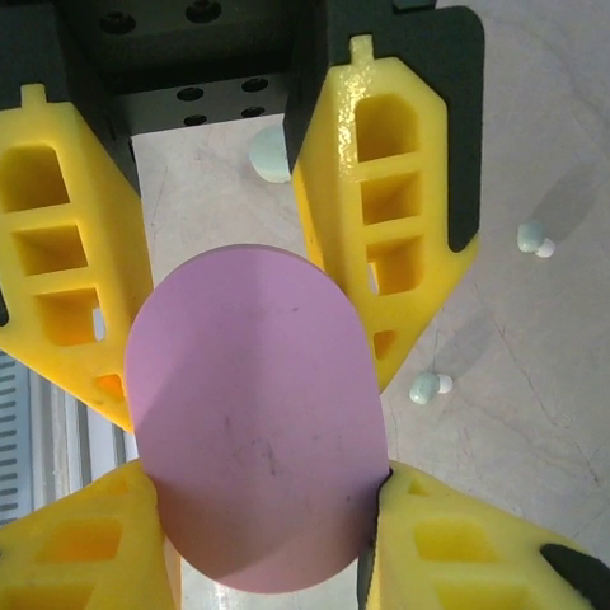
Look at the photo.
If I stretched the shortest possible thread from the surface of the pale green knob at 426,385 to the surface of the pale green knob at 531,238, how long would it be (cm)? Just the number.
10
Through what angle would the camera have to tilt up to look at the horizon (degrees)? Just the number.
72
